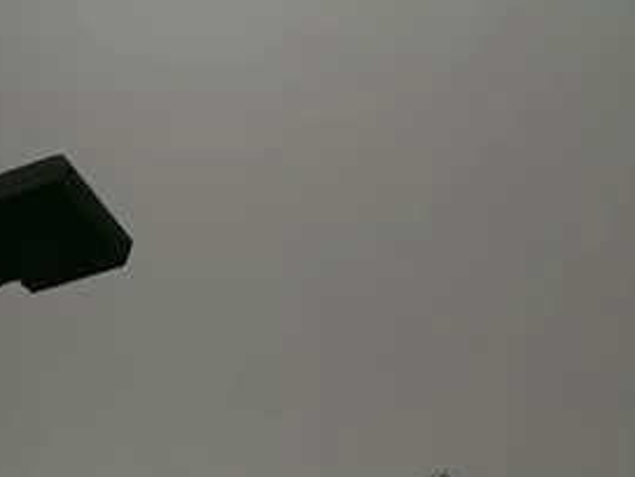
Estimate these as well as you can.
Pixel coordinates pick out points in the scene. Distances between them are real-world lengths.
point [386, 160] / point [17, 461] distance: 429 mm
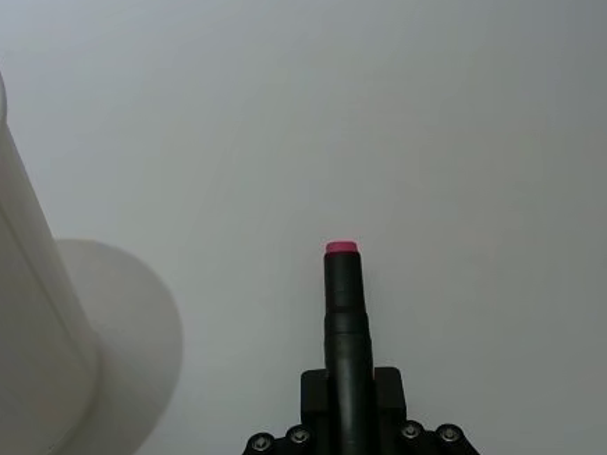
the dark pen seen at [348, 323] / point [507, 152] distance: 136 mm
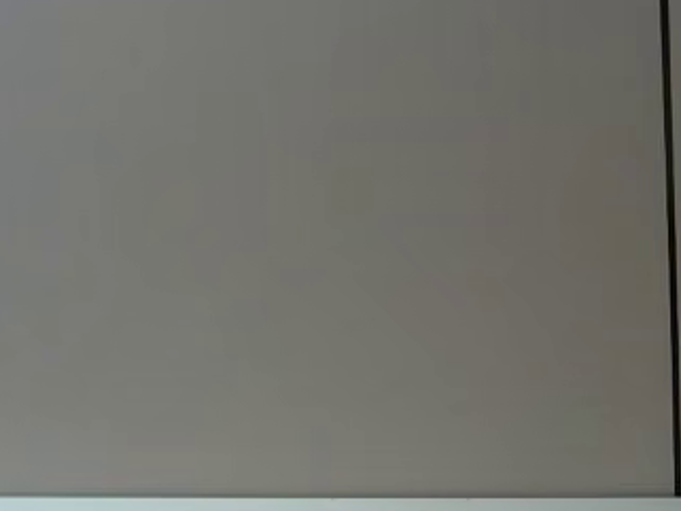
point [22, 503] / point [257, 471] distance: 188 mm
